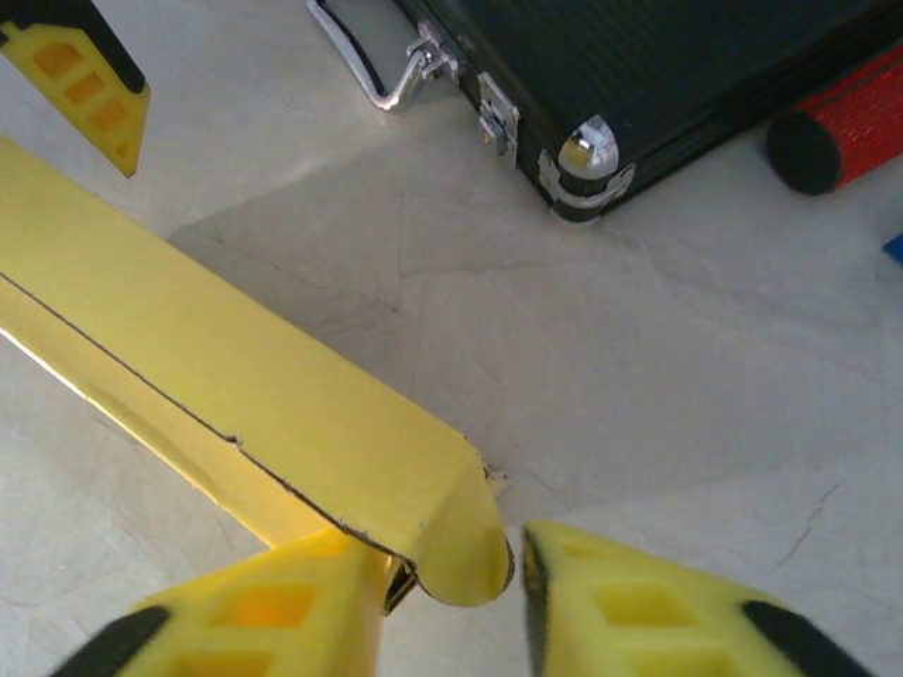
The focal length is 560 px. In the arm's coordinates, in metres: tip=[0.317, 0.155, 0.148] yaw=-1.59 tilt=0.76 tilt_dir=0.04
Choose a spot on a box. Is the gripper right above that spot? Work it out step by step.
Box: at (240, 381)
Where the gripper would land: (453, 549)
Offset right in the image ~ -0.037 m
Offset up in the image ~ 0.028 m
Image right, in the arm's axes = (cos(yaw), sin(yaw)) = (cos(-1.59), sin(-1.59)) = (-0.019, -1.000)
Image up, in the arm's axes = (-sin(yaw), cos(yaw)) = (1.000, -0.019)
Move = offset right * image right + offset up * image up = -0.037 * (-0.019, -1.000) + 0.028 * (1.000, -0.019) = (0.029, 0.036) m
New position = tip + move = (0.317, 0.155) + (0.029, 0.036) = (0.346, 0.191) m
Length of the move = sqrt(0.029**2 + 0.036**2) = 0.046 m
Lined up (within 0.02 m)? 0.046 >= 0.02, so no
